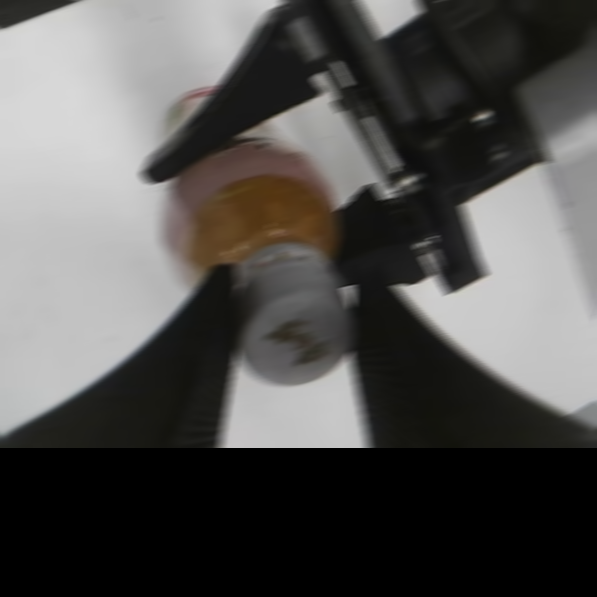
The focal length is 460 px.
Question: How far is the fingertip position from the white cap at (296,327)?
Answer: ~0.015 meters.

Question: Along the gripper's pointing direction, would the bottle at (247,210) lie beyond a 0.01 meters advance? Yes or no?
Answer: Yes.

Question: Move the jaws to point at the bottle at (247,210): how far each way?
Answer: Left 0.014 meters / up 0.015 meters.

